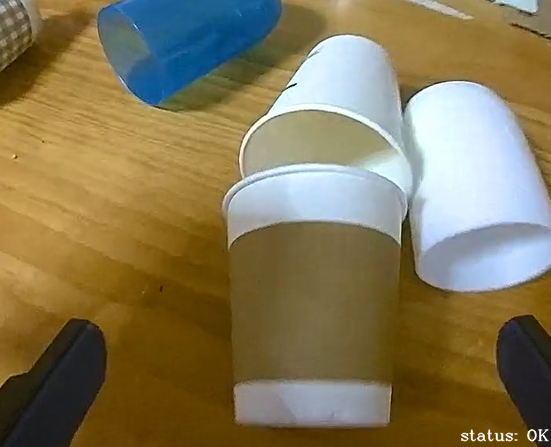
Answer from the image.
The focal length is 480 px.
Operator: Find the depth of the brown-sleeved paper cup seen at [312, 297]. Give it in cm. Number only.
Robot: 14.6
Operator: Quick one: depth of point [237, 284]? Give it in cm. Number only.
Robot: 16.2
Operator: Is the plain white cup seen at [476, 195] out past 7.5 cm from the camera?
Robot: yes
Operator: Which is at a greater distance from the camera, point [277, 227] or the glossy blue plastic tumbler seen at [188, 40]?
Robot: glossy blue plastic tumbler seen at [188, 40]
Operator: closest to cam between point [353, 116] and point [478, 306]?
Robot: point [353, 116]
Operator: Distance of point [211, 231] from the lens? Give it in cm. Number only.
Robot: 22.9
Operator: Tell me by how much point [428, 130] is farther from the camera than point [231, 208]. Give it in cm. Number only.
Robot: 3.3
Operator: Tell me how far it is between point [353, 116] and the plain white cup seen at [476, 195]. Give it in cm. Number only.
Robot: 5.7
